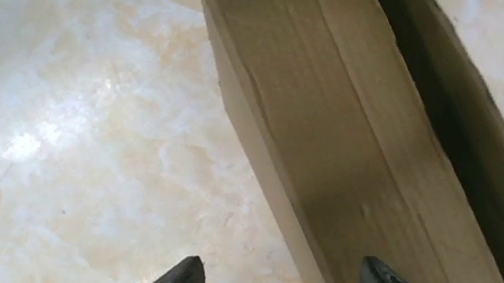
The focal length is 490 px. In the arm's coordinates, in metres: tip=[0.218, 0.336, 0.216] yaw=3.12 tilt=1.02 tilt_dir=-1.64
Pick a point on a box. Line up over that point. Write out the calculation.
Box: pixel (392, 171)
Spot straight below the gripper: (265, 271)
Gap right in the picture ≈ 0.038 m
Gap up in the picture ≈ 0.033 m
Picture right, in the arm's axes = (cos(yaw), sin(yaw)) = (cos(3.12), sin(3.12)) = (-1.000, 0.022)
Picture up, in the arm's axes = (-sin(yaw), cos(yaw)) = (-0.022, -1.000)
Move = gap right · picture right + gap up · picture up = 0.038 · (-1.000, 0.022) + 0.033 · (-0.022, -1.000) = (-0.039, -0.032) m
Target = tip + move = (0.218, 0.336) + (-0.039, -0.032) = (0.179, 0.304) m
Distance to move = √((-0.039)² + (-0.032)²) = 0.050 m
Lined up already (within 0.02 m)? 0.050 ≥ 0.02, so no
